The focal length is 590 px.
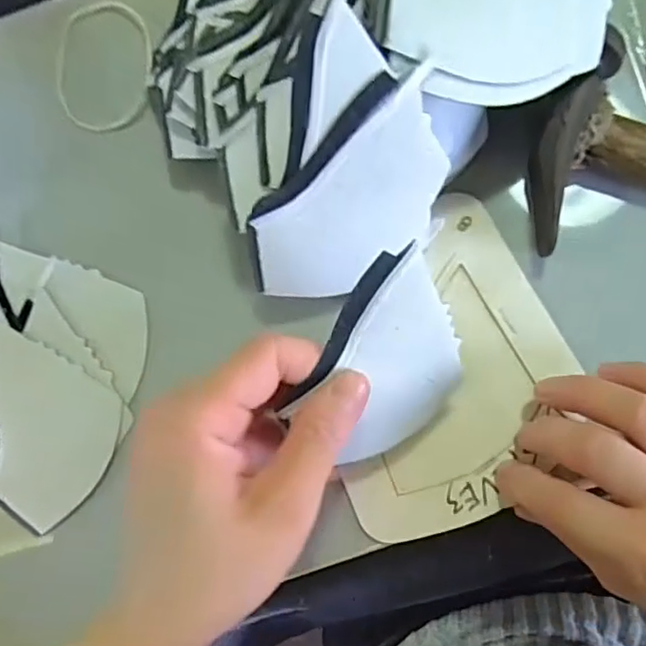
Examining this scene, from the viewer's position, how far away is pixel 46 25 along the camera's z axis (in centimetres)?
33.0

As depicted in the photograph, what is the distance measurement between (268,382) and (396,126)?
10.4 centimetres

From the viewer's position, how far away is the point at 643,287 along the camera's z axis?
25.9cm

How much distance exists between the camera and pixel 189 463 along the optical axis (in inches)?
7.70

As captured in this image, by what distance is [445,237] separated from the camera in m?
0.277

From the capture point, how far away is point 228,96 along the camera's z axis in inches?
10.72

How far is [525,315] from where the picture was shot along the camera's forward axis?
261 mm

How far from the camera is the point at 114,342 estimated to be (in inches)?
11.85

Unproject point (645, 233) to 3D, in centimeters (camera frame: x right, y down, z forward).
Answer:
(15.0, -4.0, 26.2)

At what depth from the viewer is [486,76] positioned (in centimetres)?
23.4

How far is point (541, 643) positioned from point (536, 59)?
303 millimetres

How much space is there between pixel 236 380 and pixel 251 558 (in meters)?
0.060

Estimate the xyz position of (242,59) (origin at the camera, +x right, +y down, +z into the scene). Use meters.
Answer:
(-0.026, -0.098, 0.273)

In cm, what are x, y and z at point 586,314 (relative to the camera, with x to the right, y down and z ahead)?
(12.4, -0.3, 26.4)

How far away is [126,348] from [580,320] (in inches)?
8.33

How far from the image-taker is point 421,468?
260 mm

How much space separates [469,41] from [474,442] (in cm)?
15.6

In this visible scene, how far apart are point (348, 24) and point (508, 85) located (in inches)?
2.48
